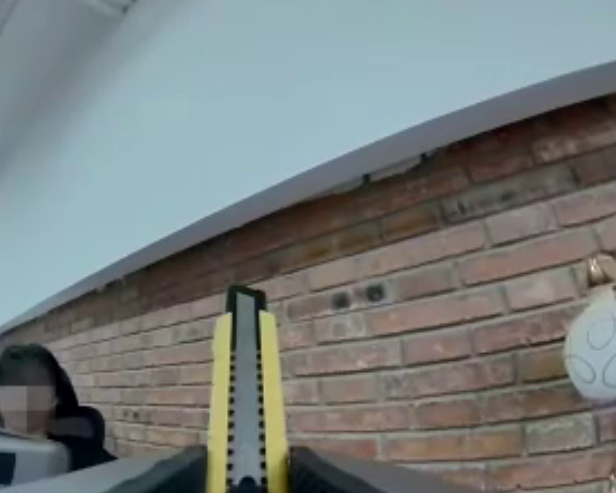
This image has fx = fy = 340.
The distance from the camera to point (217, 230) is 80.1cm.
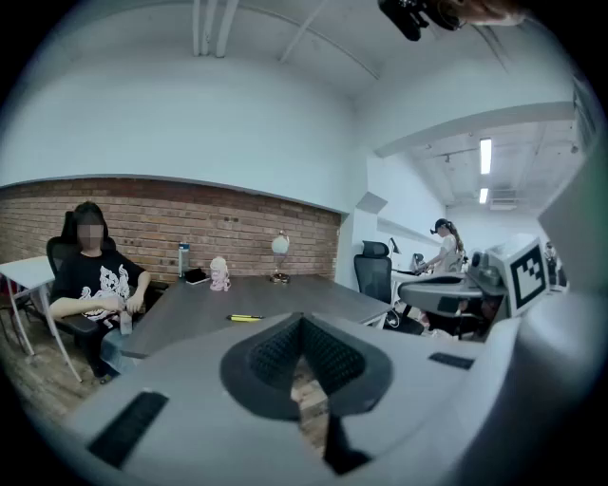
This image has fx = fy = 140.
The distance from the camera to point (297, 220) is 130.6cm.
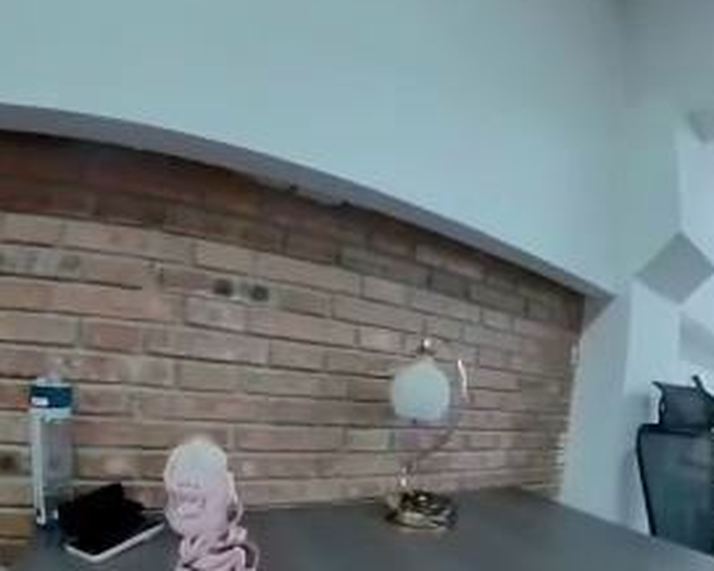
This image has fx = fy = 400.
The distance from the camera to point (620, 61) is 137.9cm.
